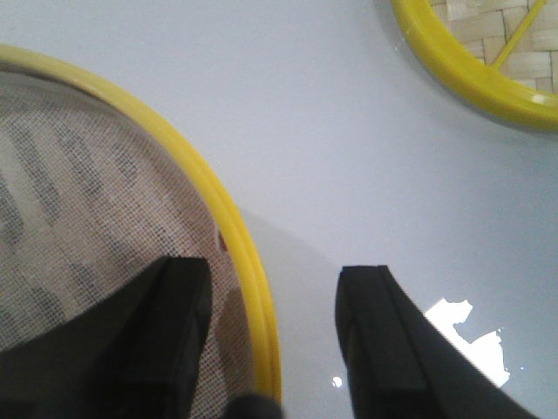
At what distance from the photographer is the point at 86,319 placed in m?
0.08

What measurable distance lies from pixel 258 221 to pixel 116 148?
0.362 feet

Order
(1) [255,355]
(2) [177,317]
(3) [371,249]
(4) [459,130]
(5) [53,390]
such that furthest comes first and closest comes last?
(4) [459,130] → (3) [371,249] → (1) [255,355] → (2) [177,317] → (5) [53,390]

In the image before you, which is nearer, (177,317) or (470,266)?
(177,317)

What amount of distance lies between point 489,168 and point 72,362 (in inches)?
10.39

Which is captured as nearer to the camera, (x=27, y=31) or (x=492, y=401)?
(x=492, y=401)

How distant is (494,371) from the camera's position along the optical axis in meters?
0.24

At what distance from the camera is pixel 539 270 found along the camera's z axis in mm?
256

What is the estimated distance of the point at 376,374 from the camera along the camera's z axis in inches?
2.95

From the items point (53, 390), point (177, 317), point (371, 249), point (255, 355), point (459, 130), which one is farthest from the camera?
point (459, 130)

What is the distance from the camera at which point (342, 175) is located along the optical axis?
0.27 meters

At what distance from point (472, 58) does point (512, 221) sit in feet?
0.34

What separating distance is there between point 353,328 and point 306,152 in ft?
0.60

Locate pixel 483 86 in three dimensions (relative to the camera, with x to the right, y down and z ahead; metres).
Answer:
(0.124, -0.063, 0.262)

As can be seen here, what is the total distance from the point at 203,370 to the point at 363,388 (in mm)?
100

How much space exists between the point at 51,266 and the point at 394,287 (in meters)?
0.13

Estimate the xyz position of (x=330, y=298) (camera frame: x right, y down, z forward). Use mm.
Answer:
(29, 63, 246)

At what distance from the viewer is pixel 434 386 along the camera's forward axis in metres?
0.07

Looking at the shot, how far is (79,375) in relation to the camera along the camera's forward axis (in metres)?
0.06

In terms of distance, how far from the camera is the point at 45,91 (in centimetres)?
16.0

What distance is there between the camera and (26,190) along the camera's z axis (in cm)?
16.0

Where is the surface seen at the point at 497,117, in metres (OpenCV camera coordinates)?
(0.141, -0.047, 0.279)

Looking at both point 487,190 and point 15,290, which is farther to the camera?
point 487,190
